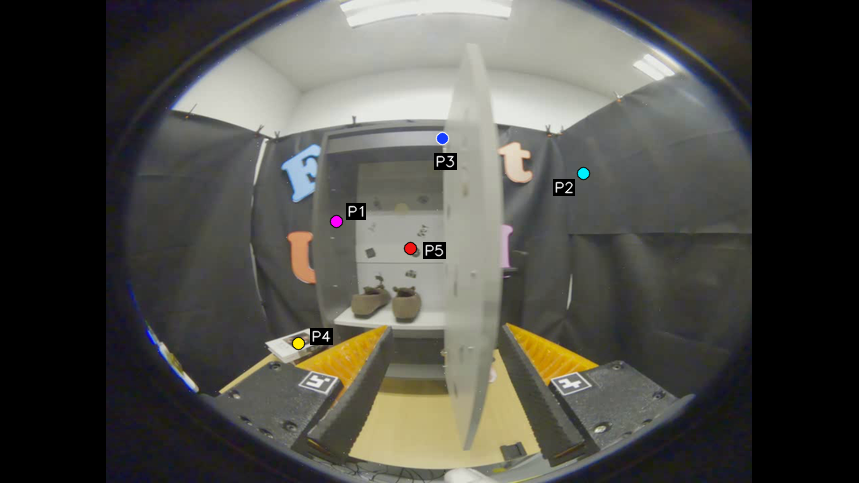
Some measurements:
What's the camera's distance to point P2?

881 mm

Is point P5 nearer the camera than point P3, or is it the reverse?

Point P3

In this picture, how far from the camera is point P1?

669 mm

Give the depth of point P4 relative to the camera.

685 mm

